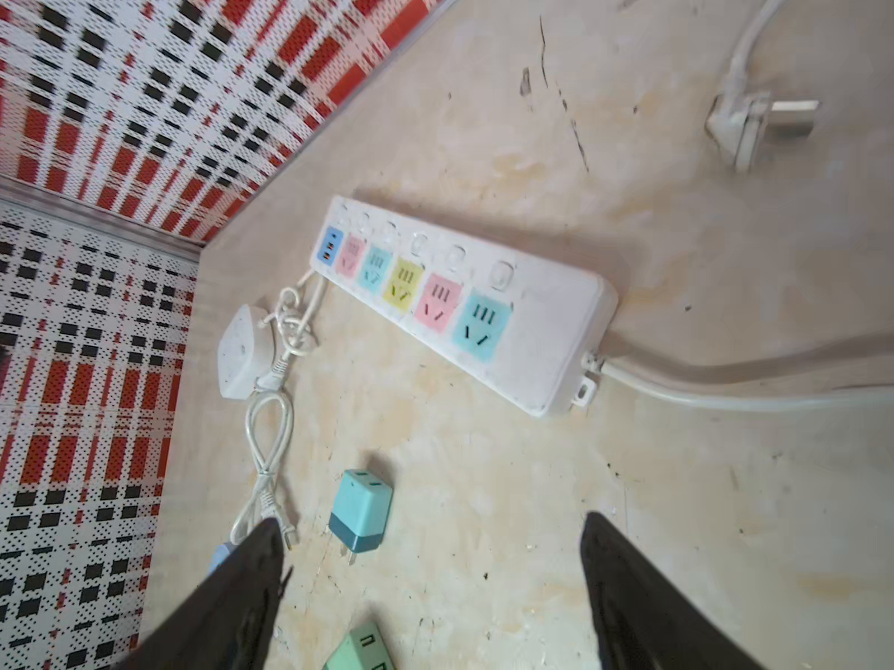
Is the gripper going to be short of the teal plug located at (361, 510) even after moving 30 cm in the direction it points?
No
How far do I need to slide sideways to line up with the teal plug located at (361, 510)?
Close to 4.8 cm left.
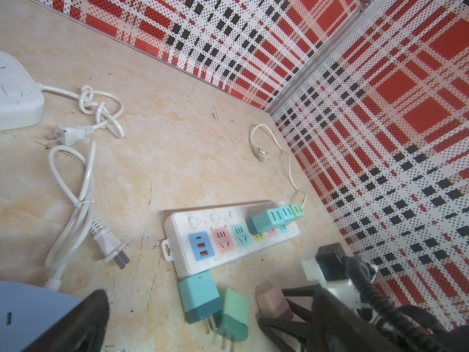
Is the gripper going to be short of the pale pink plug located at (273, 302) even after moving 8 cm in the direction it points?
Yes
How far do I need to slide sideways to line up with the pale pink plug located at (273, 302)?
Close to 9.5 cm right.
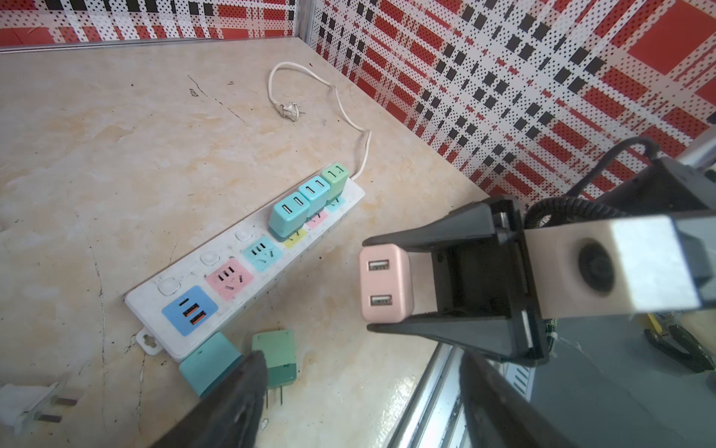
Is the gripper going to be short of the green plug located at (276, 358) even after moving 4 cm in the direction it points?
Yes
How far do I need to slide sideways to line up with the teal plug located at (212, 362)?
Close to 13.4 cm left.
